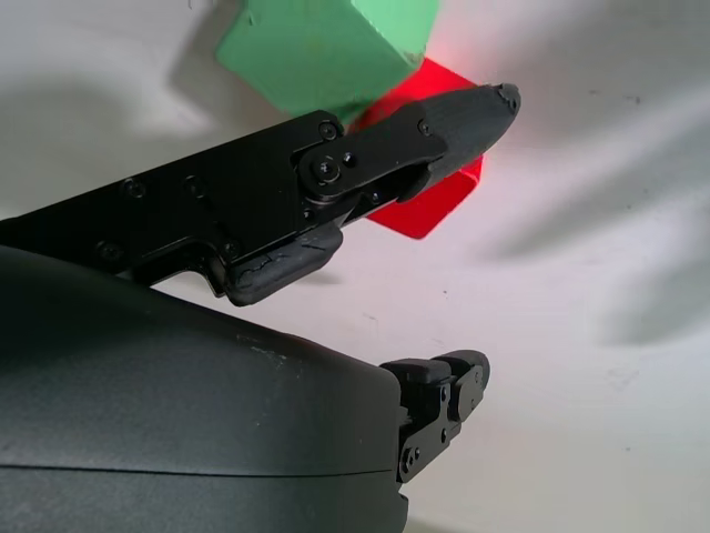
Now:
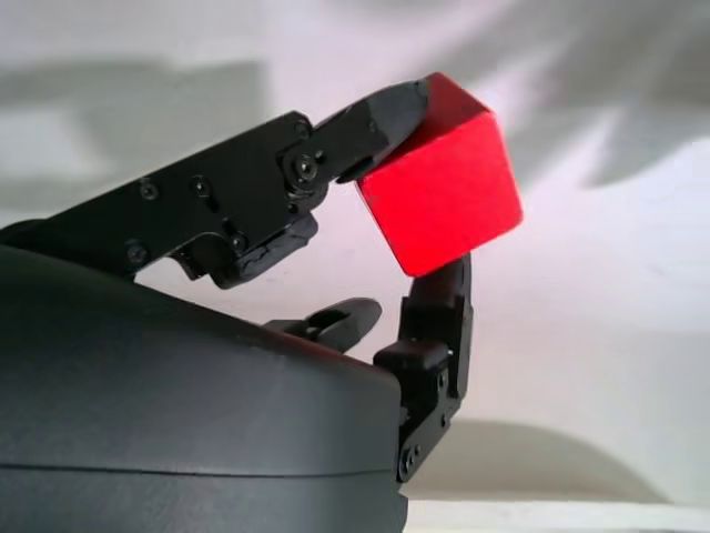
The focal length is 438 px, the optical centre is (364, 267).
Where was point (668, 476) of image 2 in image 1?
out of view
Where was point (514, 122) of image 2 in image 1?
[672, 251]
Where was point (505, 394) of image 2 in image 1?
out of view
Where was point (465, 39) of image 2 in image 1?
[603, 171]
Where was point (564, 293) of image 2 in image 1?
out of view
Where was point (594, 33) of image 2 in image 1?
out of view
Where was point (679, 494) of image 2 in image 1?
out of view
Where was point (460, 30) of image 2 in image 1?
[597, 163]
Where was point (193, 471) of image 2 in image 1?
on the gripper
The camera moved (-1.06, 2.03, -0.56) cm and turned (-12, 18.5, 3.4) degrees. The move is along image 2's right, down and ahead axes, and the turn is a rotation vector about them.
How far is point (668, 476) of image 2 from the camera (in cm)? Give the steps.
In image 1: out of view, so can't triangulate
Estimated depth ≈ 84.0 cm
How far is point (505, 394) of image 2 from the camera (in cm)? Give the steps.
In image 1: out of view, so can't triangulate
Estimated depth ≈ 81.0 cm
